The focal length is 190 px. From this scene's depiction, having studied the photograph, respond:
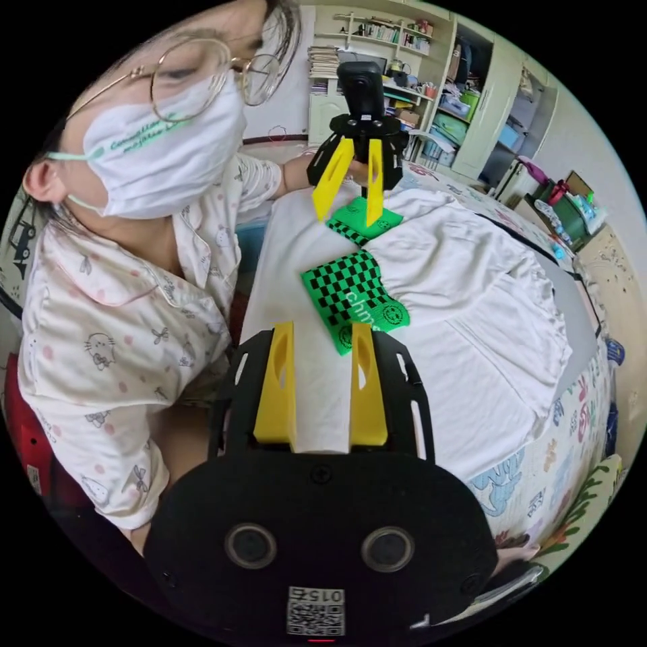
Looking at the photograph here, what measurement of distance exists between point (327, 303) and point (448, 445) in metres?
0.33

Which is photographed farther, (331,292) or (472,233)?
(472,233)

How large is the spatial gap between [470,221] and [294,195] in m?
0.65

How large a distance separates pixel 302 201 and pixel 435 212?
17.33 inches

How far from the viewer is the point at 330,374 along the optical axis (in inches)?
11.71

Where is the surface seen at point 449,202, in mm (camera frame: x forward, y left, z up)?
(566, -512, 508)

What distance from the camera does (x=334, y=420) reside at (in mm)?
270

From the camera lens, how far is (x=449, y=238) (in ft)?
1.50

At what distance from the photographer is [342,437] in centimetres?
26.0

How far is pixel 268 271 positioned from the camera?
1.232ft

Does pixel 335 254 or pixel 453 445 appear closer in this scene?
pixel 453 445

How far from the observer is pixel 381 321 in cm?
32.1

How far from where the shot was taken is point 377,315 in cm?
32.6

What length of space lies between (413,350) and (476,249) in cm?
45.3

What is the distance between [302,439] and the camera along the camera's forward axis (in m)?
0.26

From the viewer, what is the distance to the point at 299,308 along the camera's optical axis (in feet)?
1.12

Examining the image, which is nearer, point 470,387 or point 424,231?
point 470,387

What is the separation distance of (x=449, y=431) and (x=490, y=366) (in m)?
0.18

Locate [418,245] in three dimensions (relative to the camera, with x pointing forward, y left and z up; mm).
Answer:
(428, -248, 215)

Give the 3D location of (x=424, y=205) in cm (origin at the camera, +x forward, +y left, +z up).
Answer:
(52.2, -35.0, 42.3)

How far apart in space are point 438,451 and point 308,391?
247 mm
